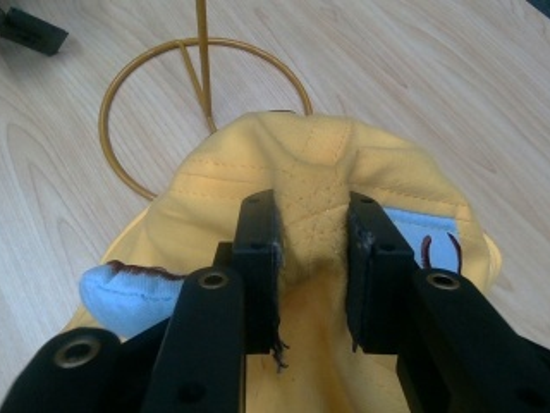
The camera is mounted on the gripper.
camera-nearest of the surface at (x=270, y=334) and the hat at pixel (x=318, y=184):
the surface at (x=270, y=334)
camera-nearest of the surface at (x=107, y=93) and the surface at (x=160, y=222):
the surface at (x=160, y=222)
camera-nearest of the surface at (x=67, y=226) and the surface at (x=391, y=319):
the surface at (x=391, y=319)
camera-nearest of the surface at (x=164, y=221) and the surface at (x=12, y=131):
the surface at (x=164, y=221)
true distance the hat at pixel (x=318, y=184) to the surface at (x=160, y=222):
5.3 centimeters
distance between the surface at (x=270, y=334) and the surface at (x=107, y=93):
26.3 centimeters
